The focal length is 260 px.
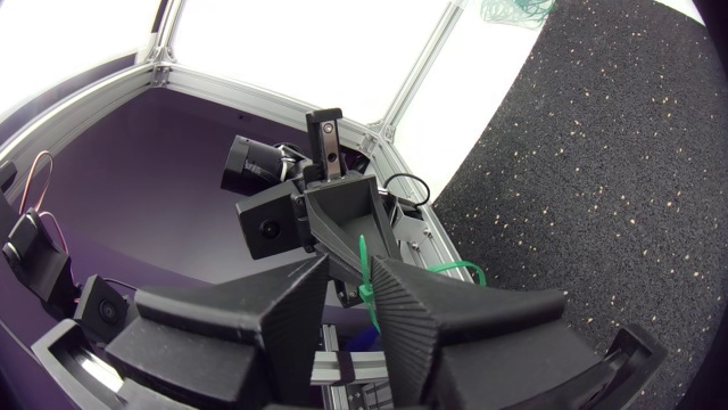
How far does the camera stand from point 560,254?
0.245m

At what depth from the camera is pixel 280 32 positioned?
0.597 meters

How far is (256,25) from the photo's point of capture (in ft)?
1.867

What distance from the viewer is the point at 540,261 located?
0.269 metres

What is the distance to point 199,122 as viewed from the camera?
95.49 inches

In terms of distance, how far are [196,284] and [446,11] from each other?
5.352 ft

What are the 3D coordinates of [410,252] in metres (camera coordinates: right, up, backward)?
(0.123, -0.131, -0.545)

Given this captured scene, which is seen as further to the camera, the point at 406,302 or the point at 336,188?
the point at 336,188

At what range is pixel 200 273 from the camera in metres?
1.220

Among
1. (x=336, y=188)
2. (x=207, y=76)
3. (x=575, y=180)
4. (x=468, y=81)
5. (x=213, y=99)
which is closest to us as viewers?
(x=336, y=188)

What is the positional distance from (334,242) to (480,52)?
0.582 m

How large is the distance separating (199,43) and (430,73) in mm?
678

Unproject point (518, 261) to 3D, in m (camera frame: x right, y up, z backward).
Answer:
(0.233, -0.098, -0.303)

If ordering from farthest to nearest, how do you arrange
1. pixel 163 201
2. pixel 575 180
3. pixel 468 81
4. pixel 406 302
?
1. pixel 163 201
2. pixel 468 81
3. pixel 575 180
4. pixel 406 302

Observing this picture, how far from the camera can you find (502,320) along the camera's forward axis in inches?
1.48

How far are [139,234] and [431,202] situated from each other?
1571 millimetres

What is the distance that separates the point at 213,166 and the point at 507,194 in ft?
7.237

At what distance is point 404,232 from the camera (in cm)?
48.3

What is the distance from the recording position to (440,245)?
429mm

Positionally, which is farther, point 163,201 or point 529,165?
point 163,201

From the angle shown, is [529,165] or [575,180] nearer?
[575,180]

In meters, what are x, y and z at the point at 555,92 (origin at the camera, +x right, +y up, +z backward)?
(0.316, 0.155, -0.290)

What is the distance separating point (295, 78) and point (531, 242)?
697mm
